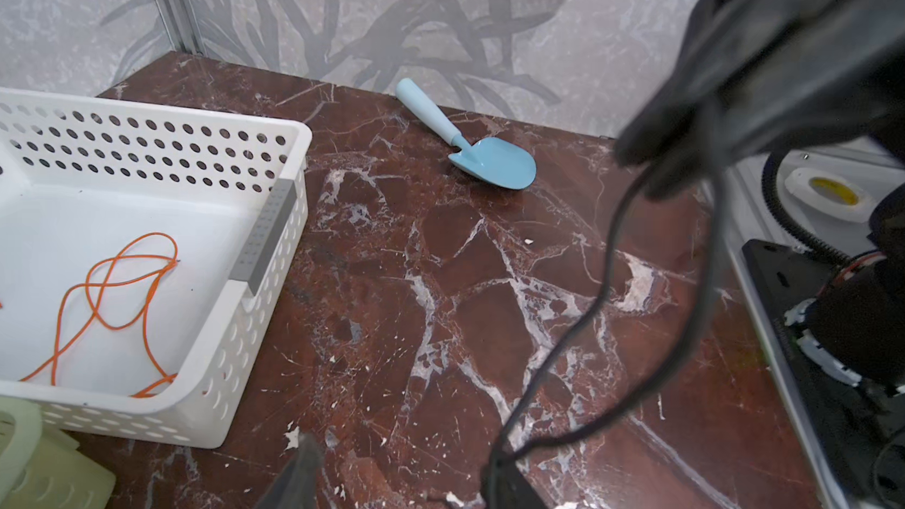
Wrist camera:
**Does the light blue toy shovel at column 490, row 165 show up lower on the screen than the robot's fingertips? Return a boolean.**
False

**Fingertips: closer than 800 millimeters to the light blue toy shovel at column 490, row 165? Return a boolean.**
True

